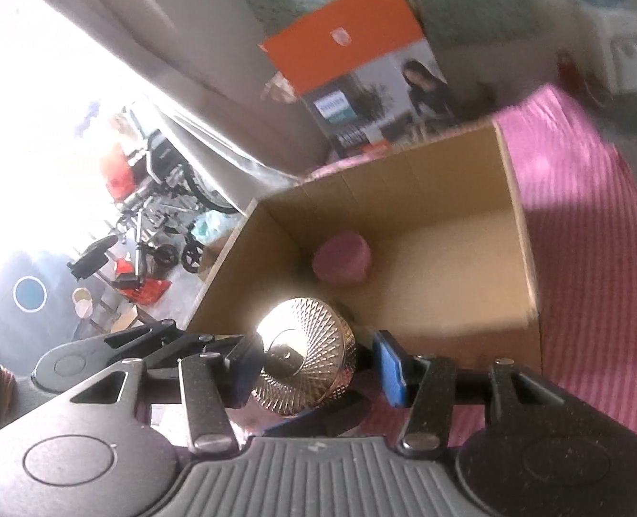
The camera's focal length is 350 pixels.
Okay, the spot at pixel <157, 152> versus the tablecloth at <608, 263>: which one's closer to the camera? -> The tablecloth at <608, 263>
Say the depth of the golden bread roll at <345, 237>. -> Not found
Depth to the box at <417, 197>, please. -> Roughly 367 mm
